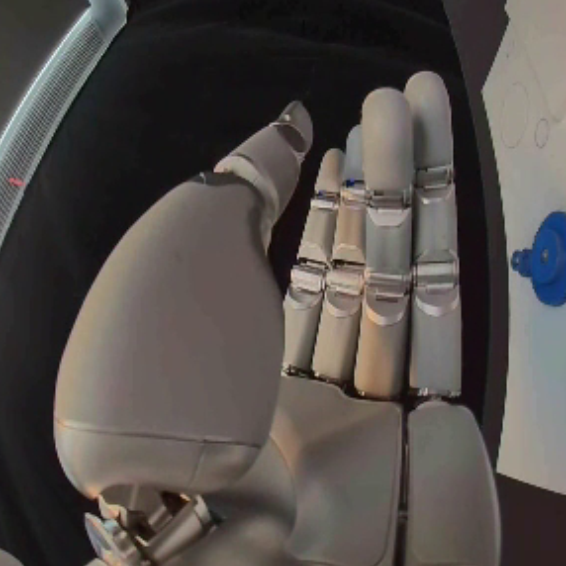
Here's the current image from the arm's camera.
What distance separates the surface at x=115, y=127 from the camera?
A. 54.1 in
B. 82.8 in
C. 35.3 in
C.
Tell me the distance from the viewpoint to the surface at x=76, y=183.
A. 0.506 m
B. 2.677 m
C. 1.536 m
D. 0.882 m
D.
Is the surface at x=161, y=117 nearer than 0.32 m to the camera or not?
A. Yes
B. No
B.
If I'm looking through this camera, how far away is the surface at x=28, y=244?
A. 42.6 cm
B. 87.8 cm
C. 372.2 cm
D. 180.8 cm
B.
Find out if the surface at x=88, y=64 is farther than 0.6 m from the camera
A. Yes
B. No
A.
